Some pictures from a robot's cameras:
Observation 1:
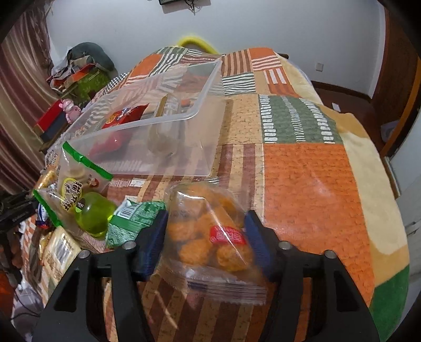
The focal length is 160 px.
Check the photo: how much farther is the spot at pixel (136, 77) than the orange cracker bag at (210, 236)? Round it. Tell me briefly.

I'd say 0.48 metres.

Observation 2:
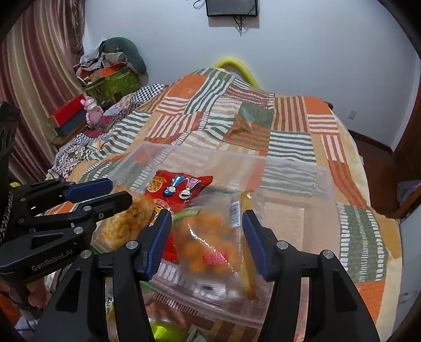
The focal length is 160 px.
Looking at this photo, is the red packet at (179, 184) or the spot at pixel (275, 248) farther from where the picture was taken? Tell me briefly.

That's the red packet at (179, 184).

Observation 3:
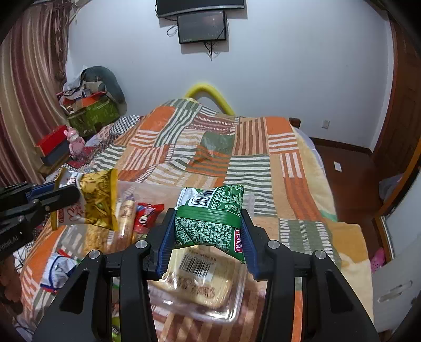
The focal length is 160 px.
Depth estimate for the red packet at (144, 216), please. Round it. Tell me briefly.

Close to 0.24 metres.

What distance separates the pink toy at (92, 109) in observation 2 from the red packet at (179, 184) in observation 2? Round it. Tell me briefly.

I get 0.99 metres.

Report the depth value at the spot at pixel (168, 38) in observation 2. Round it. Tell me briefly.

Estimated at 1.07 metres.

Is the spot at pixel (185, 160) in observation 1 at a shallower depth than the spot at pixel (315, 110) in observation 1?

yep

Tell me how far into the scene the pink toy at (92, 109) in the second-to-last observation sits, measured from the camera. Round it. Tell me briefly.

I'd say 0.78 metres.

